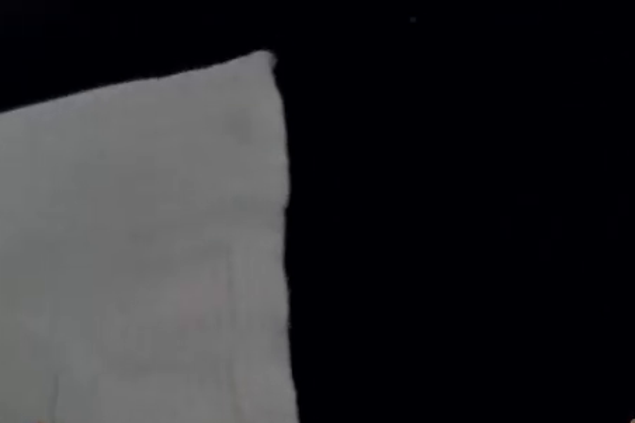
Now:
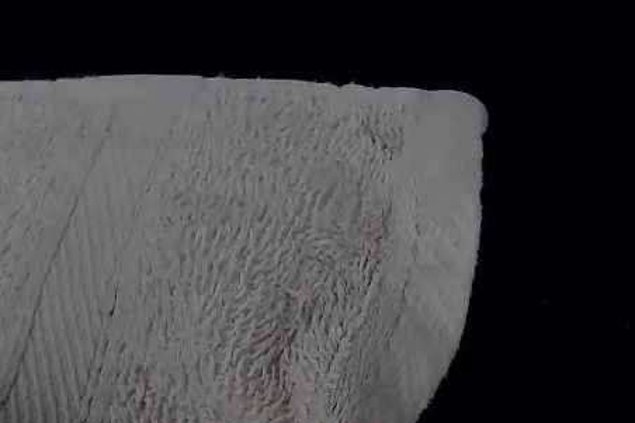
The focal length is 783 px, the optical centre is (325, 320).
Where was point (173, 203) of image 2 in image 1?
[144, 132]
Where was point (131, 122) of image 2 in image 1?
[115, 103]
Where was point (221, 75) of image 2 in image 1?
[153, 75]
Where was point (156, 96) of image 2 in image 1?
[124, 89]
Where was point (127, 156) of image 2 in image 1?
[117, 118]
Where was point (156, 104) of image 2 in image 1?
[125, 93]
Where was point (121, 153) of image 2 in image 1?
[114, 117]
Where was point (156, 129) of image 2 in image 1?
[128, 104]
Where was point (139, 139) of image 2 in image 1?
[121, 110]
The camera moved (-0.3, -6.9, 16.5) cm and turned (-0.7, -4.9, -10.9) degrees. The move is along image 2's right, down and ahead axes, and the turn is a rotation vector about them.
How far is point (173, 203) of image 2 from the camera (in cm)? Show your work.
Match in image 1: (144, 132)
Lens distortion: too large to triangulate
Depth by eye ~ 14.6 cm
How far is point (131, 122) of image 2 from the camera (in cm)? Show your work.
Match in image 1: (115, 103)
Lens distortion: too large to triangulate
Depth by eye ~ 15.7 cm
